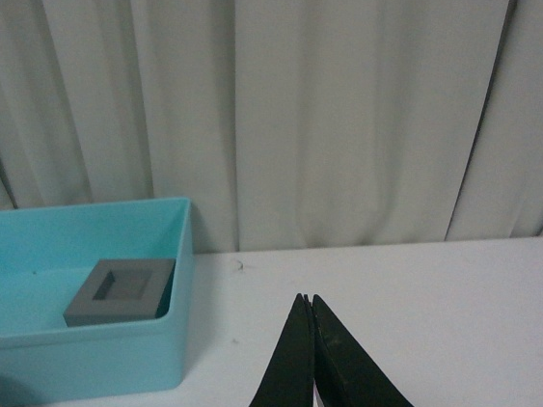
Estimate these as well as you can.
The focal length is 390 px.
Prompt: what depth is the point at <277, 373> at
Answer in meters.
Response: That's 0.07 meters.

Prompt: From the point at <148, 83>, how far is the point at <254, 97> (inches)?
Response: 5 inches

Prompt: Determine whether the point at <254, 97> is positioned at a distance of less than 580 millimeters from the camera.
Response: yes

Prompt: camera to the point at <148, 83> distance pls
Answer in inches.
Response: Roughly 17 inches from the viewpoint.

